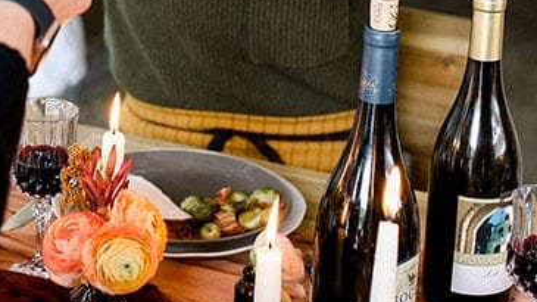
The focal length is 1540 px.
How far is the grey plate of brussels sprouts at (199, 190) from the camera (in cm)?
177.1
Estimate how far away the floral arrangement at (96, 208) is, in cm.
132.5
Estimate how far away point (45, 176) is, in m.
1.641
